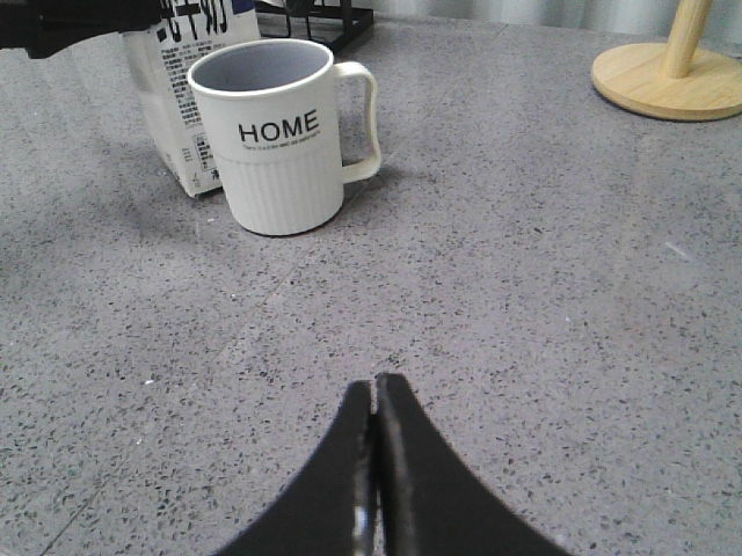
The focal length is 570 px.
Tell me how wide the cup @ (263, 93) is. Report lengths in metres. about 0.099 metres
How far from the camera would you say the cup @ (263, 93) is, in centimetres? about 28.0 centimetres
